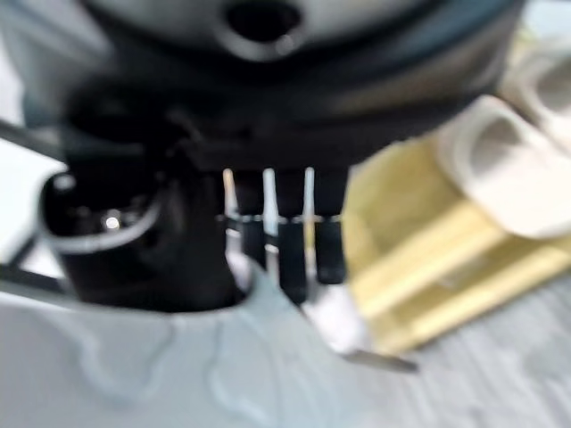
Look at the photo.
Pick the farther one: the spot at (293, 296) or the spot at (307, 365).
the spot at (293, 296)

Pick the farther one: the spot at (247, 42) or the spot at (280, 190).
the spot at (280, 190)

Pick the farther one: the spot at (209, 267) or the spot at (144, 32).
the spot at (209, 267)

